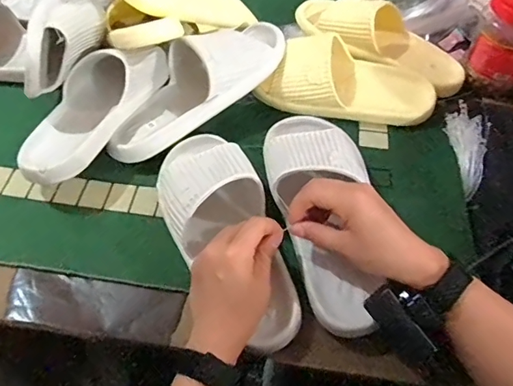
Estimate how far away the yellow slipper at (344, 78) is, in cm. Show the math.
Edge pixels: (255, 87), (434, 110)
Actual span across the view ≈ 24.7 cm
Span in pixels = √((434 - 255)² + (110 - 87)²) = 180 px
Focal length ≈ 460 px
Distance from the camera = focal length × actual span / span in pixels = 460 × 24.7 / 180 = 63.1 cm
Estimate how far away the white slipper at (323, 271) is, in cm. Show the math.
Edge pixels: (297, 116), (370, 333)
Actual span across the view ≈ 24.5 cm
Span in pixels = √((370 - 297)² + (333 - 116)²) = 229 px
Distance from the camera = focal length × actual span / span in pixels = 460 × 24.5 / 229 = 49.2 cm
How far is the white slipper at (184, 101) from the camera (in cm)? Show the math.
Edge pixels: (106, 148), (280, 30)
Actual span across the view ≈ 27.3 cm
Span in pixels = √((280 - 106)² + (148 - 30)²) = 210 px
Distance from the camera = focal length × actual span / span in pixels = 460 × 27.3 / 210 = 59.8 cm
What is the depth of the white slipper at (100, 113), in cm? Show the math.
Edge pixels: (158, 47), (33, 182)
Actual span across the view ≈ 22.9 cm
Span in pixels = √((158 - 33)² + (182 - 47)²) = 184 px
Distance from the camera = focal length × actual span / span in pixels = 460 × 22.9 / 184 = 57.2 cm
